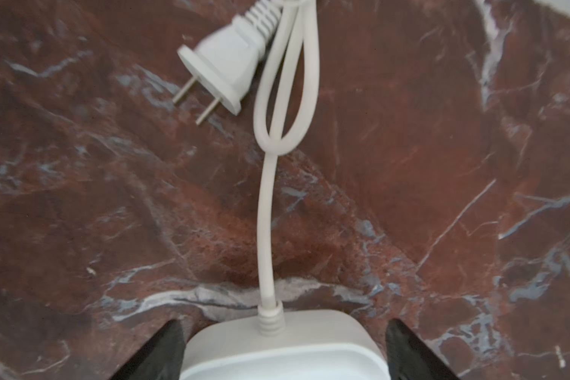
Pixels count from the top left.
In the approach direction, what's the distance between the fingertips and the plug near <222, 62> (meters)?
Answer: 0.058 meters forward.
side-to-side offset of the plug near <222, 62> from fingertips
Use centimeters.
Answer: For the plug near <222, 62>: 2.5 centimeters to the left.
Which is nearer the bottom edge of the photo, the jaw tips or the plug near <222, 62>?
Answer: The jaw tips are closer to the bottom edge than the plug near <222, 62>.
